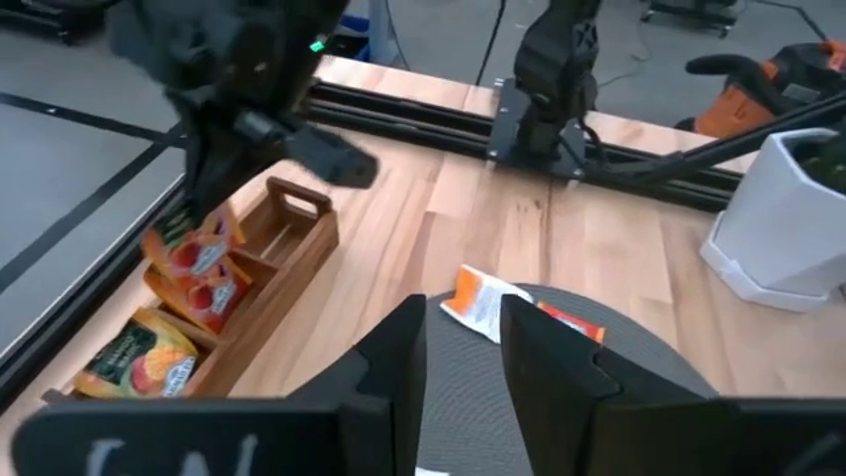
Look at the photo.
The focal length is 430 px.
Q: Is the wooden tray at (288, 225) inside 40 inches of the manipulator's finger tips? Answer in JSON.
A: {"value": true}
